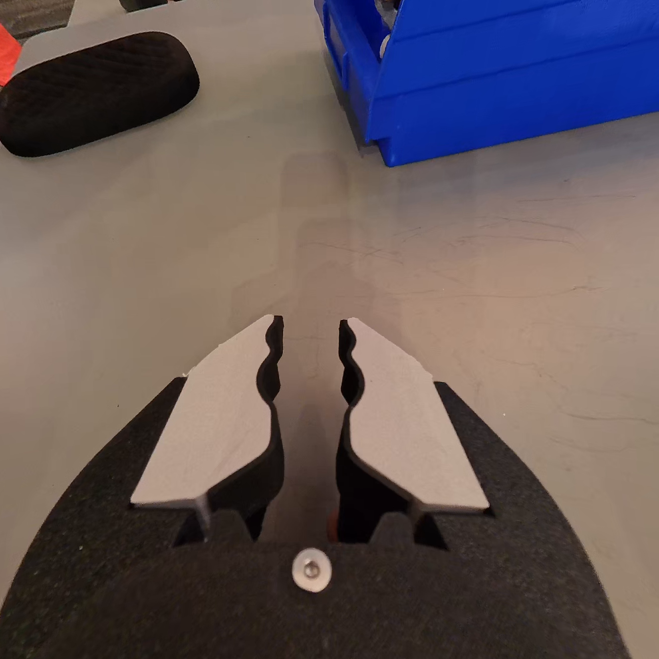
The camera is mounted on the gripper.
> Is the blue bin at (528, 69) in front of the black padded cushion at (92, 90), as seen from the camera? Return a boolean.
true
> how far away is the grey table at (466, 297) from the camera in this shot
about 19.0 cm
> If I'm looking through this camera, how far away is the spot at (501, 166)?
about 23.8 cm
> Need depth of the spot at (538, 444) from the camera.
about 15.2 cm
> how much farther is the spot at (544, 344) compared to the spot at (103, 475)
about 11.4 cm
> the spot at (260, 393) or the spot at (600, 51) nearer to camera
the spot at (260, 393)
